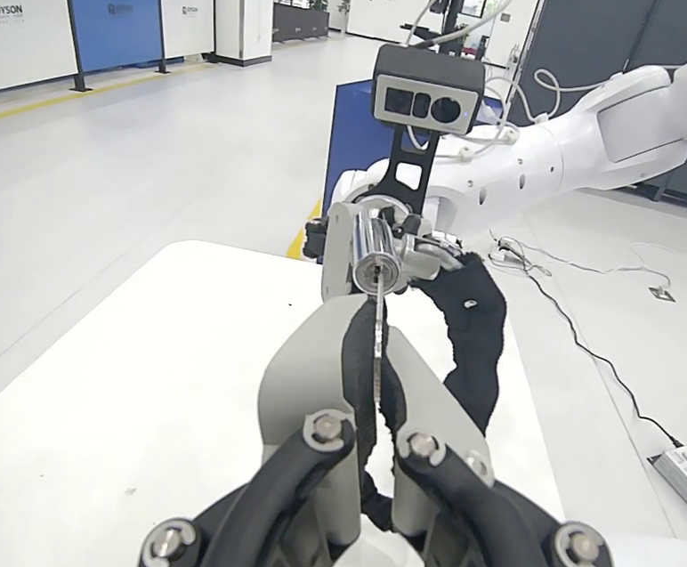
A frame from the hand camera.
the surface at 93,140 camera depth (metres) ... 2.9
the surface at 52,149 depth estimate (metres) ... 2.7
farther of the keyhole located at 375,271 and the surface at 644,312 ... surface at 644,312
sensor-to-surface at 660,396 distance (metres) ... 1.6
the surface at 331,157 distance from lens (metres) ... 1.2
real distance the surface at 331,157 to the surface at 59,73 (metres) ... 3.6
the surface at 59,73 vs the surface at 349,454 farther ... surface at 59,73
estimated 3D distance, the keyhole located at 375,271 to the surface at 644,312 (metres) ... 2.5
